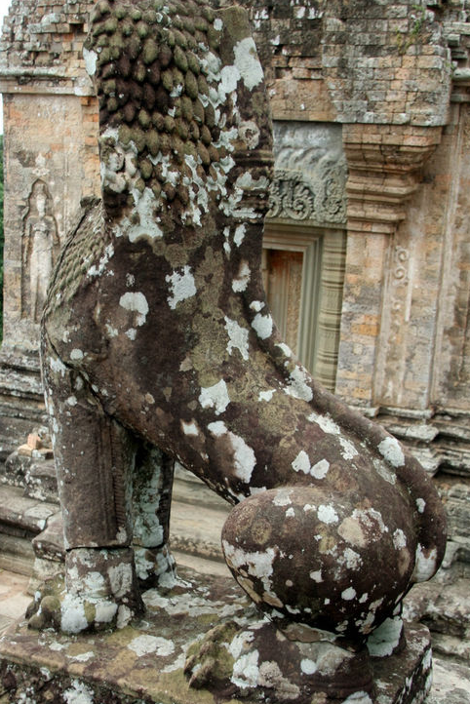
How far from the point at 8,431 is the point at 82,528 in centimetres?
422

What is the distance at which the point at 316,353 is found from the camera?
256 inches

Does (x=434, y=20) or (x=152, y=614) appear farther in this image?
(x=434, y=20)

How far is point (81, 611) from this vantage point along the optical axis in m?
3.06

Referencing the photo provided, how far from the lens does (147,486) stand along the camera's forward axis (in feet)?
11.1

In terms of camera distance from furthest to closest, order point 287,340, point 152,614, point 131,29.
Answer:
point 287,340
point 152,614
point 131,29

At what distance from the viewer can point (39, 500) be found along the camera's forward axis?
6.36m

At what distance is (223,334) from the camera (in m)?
2.86

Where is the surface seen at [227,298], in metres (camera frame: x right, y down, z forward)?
(-0.02, -0.17, 2.88)

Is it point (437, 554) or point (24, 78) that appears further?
point (24, 78)

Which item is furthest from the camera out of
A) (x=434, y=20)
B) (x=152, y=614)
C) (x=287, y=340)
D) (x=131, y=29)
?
(x=287, y=340)

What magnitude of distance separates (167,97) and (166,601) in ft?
5.94

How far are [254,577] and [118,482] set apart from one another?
26.5 inches

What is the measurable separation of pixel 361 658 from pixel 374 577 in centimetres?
31

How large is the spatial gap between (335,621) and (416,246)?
377 centimetres

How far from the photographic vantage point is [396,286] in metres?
6.06

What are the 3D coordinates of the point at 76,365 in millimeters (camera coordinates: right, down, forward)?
(-522, 43, 2978)

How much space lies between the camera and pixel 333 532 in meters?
2.59

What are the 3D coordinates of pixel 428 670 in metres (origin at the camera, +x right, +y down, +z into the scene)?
(0.70, 1.15, 3.27)

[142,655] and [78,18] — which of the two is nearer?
[142,655]

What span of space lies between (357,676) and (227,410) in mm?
889

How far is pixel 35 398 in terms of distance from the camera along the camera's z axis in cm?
728

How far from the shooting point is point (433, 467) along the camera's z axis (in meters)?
5.88
